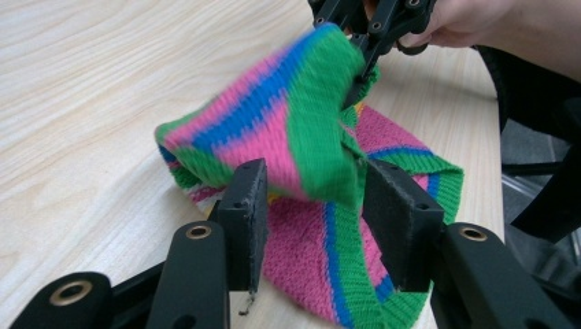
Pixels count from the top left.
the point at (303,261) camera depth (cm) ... 15.9
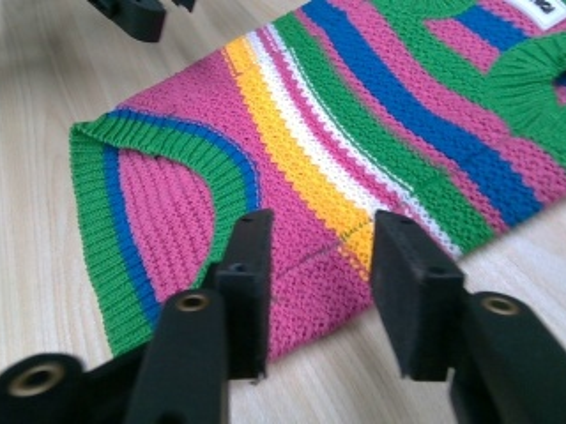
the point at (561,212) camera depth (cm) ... 13.9
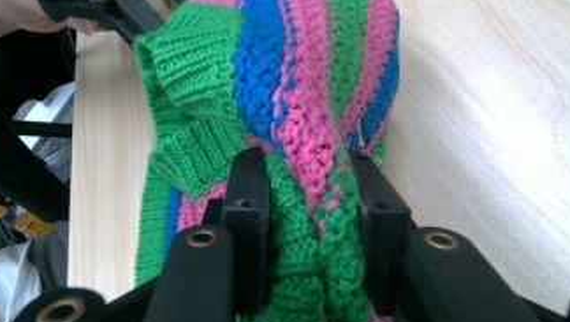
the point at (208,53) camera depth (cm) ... 9.7
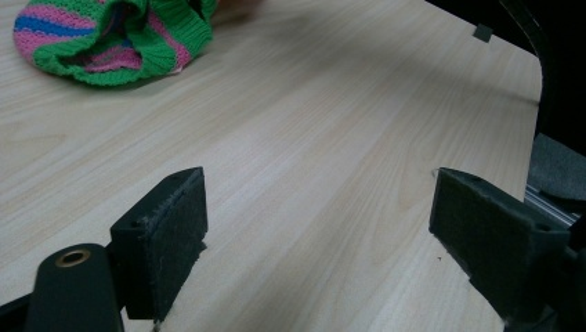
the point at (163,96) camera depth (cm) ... 19.4
